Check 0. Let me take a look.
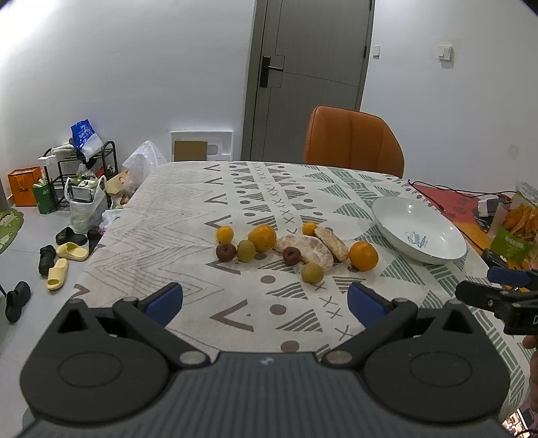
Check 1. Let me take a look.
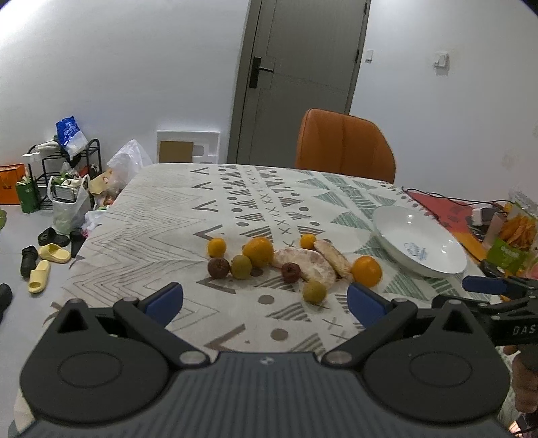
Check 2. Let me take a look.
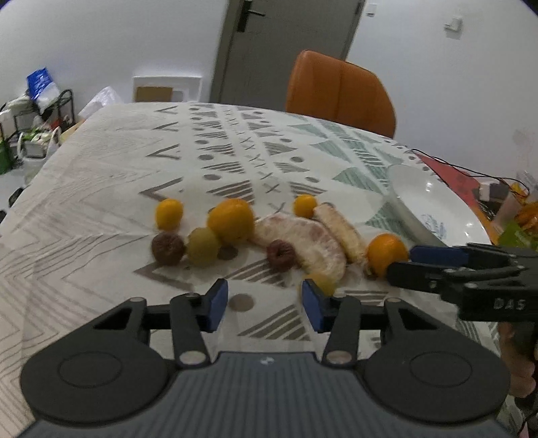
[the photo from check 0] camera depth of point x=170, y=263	301mm
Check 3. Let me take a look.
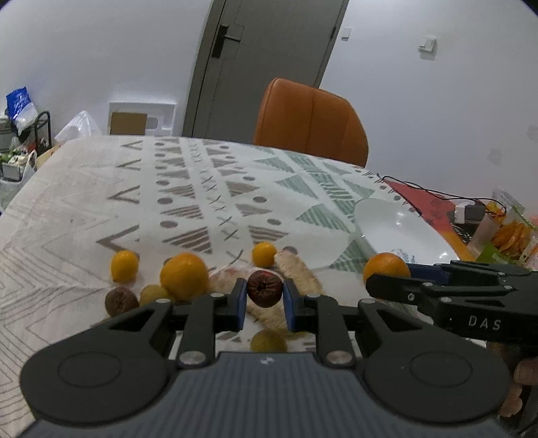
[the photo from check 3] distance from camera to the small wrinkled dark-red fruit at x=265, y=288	142mm
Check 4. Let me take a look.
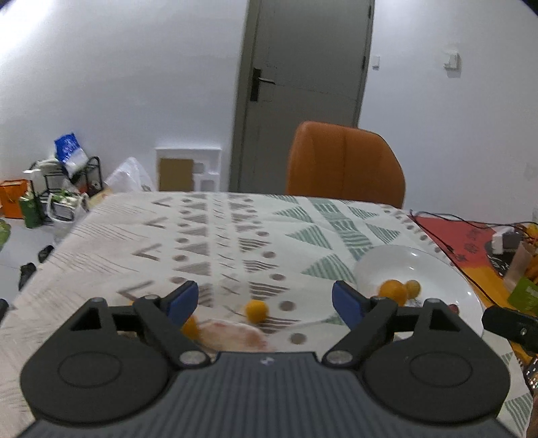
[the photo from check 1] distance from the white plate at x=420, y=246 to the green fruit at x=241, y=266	347mm
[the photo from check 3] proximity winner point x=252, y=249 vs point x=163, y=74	point x=252, y=249
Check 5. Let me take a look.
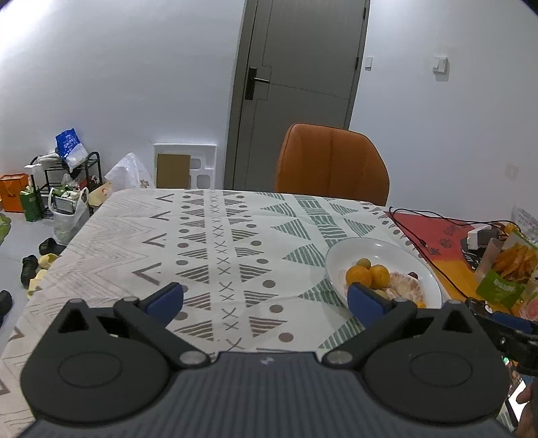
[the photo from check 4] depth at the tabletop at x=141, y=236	356mm
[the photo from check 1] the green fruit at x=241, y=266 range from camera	283mm
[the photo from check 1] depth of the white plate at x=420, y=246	411mm
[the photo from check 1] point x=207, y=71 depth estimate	1418mm
